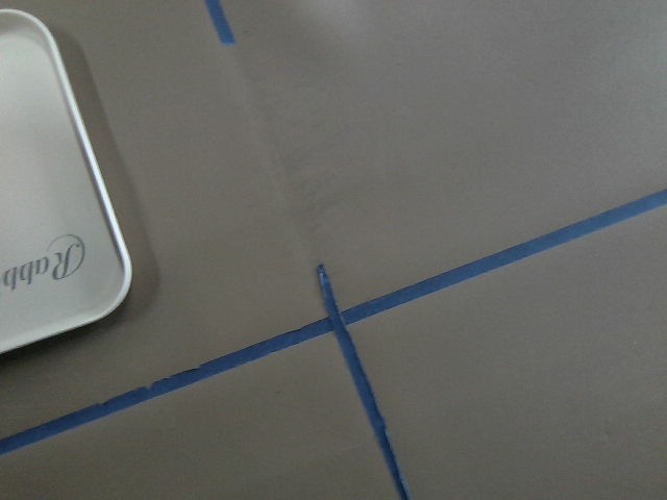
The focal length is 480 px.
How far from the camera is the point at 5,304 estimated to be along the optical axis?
321 mm

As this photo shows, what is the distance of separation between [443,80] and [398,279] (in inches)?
5.61

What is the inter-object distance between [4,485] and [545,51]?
1.550 feet

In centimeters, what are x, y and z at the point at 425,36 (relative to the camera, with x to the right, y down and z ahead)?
(6.4, -15.2, 34.0)

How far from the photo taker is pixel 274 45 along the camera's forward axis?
0.338m

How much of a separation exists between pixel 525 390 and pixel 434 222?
0.129m

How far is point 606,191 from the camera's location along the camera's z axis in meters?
0.335

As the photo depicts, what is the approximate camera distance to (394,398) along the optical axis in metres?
0.325

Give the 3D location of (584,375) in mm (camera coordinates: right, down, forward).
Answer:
(169, 83, 328)

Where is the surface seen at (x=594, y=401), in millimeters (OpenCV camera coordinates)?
(176, 101, 327)

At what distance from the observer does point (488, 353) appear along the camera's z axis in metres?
0.328

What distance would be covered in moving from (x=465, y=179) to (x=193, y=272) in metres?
0.196

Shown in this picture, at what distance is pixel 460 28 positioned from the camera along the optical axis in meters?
0.341

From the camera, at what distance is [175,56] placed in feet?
1.104

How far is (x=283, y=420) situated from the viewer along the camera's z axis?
323 mm

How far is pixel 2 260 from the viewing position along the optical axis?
0.322 metres

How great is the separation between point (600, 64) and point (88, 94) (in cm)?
35.9

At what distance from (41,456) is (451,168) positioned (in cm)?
33.7
